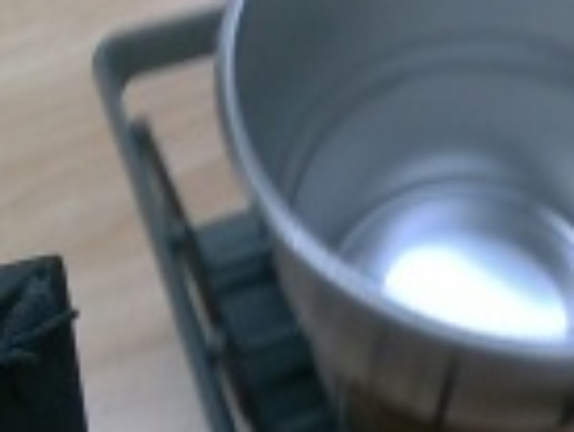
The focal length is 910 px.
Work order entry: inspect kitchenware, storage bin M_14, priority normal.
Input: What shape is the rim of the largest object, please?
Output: Round
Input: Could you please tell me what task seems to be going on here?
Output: Possibly handling or placing a container
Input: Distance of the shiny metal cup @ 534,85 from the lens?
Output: It's about 16 cm away.
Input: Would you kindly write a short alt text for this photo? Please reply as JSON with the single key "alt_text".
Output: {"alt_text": "A blurry close-up looking into an empty metal cup beside a dark frame on a light wood-look surface."}
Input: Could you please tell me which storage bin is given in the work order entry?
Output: The storage bin given is M_14.
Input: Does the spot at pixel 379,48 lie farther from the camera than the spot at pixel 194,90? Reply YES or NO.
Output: NO
